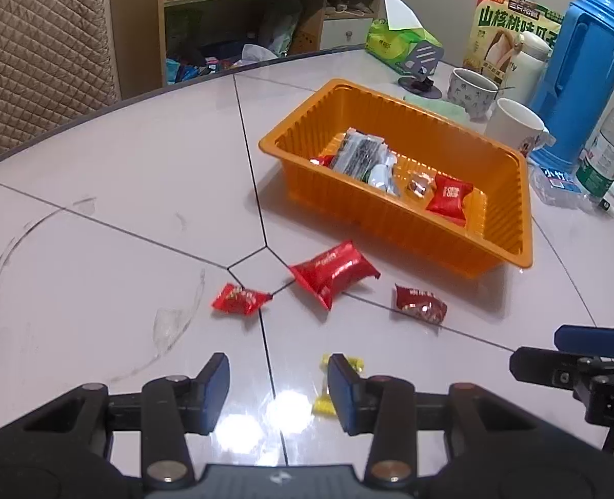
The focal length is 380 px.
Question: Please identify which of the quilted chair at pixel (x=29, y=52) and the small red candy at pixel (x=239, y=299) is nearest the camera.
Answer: Should be the small red candy.

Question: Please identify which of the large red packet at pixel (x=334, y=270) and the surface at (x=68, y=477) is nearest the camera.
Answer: Should be the surface at (x=68, y=477).

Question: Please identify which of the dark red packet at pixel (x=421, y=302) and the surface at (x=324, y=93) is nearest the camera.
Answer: Should be the dark red packet at pixel (x=421, y=302).

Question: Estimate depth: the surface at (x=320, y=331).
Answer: I'd estimate 30.5 cm.

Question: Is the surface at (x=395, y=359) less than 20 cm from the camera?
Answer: no

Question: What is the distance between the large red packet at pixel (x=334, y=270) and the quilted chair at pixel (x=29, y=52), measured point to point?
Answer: I get 101.1 cm.

